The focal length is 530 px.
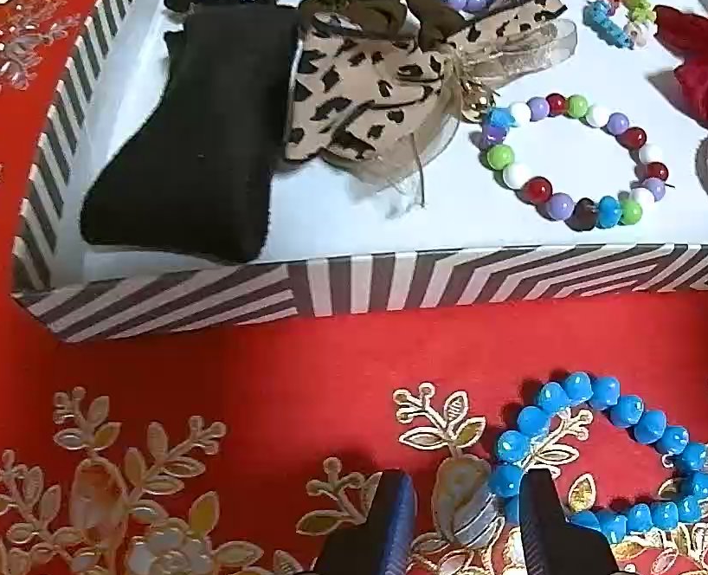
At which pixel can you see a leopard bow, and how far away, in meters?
(374,88), 0.152 meters

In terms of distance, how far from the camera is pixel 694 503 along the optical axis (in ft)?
0.408

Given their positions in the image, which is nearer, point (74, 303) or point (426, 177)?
point (74, 303)

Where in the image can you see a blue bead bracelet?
[603,452]

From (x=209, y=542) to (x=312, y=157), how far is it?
4.89 inches

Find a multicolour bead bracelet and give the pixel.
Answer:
[573,158]

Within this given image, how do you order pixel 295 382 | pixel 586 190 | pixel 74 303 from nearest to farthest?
pixel 74 303
pixel 295 382
pixel 586 190

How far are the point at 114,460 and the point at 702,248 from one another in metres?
0.180

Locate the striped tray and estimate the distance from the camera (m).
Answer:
(382, 287), 0.138 m

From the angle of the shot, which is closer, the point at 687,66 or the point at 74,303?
the point at 74,303

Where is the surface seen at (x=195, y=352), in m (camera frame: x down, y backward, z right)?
(0.018, -0.154, -0.048)

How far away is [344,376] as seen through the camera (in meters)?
0.151

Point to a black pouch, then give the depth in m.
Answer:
[192, 149], 0.144 m

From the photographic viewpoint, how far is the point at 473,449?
5.56 inches

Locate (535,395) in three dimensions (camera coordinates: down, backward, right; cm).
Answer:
(3.1, -14.5, 5.2)

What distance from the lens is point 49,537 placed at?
13.0 centimetres

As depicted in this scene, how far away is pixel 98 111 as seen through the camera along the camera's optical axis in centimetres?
17.9

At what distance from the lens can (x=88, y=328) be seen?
142 millimetres

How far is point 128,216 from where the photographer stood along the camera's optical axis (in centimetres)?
14.4

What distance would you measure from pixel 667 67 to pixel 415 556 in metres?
0.245

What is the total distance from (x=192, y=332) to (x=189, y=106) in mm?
67

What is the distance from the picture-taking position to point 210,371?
0.498 feet
